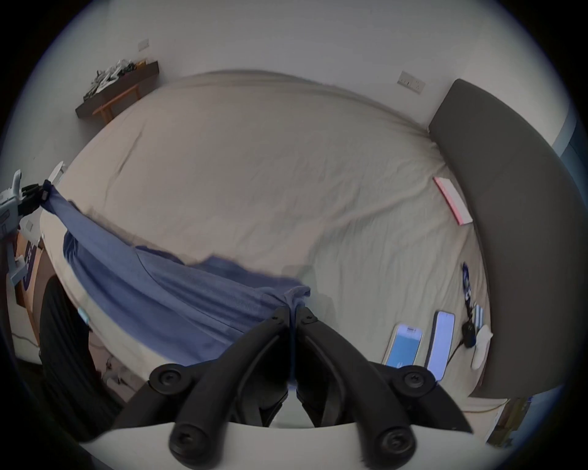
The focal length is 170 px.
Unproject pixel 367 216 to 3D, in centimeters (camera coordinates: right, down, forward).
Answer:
(16.4, -4.2, 36.4)

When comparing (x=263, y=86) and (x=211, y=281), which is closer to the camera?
(x=211, y=281)

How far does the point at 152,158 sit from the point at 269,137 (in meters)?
0.360

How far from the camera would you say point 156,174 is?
0.344m

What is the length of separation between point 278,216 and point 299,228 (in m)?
0.047

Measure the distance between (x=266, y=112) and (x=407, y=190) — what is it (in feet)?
1.806

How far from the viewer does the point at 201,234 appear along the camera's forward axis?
0.962 ft

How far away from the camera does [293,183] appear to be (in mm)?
377

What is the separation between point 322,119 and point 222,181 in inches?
18.00

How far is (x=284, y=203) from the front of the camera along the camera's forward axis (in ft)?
1.144

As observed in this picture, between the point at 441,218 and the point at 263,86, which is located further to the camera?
the point at 263,86

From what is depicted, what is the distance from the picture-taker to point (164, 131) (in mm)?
433

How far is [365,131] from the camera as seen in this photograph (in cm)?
57.0

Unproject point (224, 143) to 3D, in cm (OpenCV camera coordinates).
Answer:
(-19.7, -26.0, 42.0)

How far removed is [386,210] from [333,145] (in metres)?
0.257

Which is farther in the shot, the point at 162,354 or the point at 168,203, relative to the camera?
the point at 168,203

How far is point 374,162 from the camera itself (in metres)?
0.471

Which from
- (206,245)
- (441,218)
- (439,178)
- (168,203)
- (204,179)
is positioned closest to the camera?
(206,245)

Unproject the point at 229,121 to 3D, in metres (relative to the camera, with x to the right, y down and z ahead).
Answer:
(-0.218, -0.385, 0.478)

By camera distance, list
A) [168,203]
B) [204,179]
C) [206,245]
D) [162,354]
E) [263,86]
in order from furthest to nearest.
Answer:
[263,86] > [204,179] > [168,203] > [206,245] > [162,354]

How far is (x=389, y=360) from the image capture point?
0.227 m

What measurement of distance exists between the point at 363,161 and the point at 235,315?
501 mm

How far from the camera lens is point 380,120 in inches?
26.46
